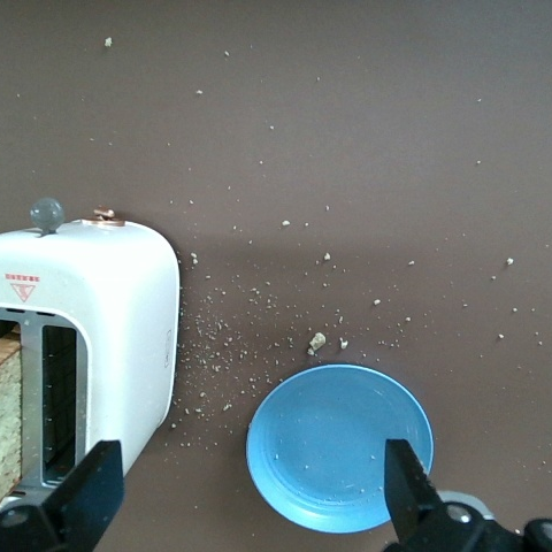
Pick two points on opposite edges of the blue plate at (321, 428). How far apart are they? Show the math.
Real span ≈ 19.4 cm
Edge pixels: (281, 515), (391, 380)
Span in pixels = √((391 - 281)² + (515 - 380)²) = 174 px
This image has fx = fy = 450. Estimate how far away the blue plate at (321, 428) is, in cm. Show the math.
Depth = focal length × real span / span in pixels = 450 × 19.4 / 174 = 50.2 cm
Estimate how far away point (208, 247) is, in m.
0.458
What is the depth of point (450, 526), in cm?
9.9
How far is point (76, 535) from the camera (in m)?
0.116
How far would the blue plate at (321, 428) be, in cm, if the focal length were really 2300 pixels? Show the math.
Depth = focal length × real span / span in pixels = 2300 × 19.4 / 174 = 256.4 cm
